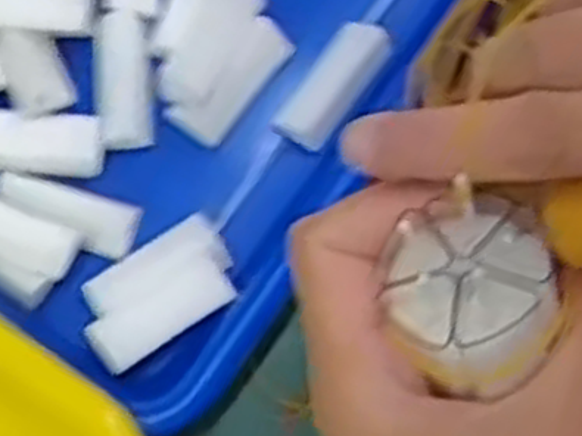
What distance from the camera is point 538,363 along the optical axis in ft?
0.84

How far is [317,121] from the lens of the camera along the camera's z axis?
1.251 feet

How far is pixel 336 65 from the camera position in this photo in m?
0.38

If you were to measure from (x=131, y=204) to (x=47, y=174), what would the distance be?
30mm

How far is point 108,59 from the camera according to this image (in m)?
0.38

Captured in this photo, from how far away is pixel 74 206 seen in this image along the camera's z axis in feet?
1.20

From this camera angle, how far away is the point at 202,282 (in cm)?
35.6

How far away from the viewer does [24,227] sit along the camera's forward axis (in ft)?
1.17

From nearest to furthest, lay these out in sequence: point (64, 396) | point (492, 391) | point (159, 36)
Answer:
1. point (492, 391)
2. point (64, 396)
3. point (159, 36)

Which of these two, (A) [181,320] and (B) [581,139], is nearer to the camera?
(B) [581,139]

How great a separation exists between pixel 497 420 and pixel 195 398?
0.12 meters

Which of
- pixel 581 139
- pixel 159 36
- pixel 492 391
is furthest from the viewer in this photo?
pixel 159 36

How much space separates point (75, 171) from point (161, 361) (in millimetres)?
74

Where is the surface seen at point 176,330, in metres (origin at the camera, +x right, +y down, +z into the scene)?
(-0.037, 0.036, 0.354)

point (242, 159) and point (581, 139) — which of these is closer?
point (581, 139)

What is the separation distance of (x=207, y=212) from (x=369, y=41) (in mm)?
82

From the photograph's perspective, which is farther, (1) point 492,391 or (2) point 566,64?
(1) point 492,391

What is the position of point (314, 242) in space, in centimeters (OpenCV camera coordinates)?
(0.6, 0.6, 26.5)

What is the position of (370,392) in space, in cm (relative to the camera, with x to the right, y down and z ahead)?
(1.9, 4.1, 25.8)

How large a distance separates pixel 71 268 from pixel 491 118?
174 mm

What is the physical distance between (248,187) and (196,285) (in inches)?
1.70

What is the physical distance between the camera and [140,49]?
38.0cm

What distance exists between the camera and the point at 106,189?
379 millimetres
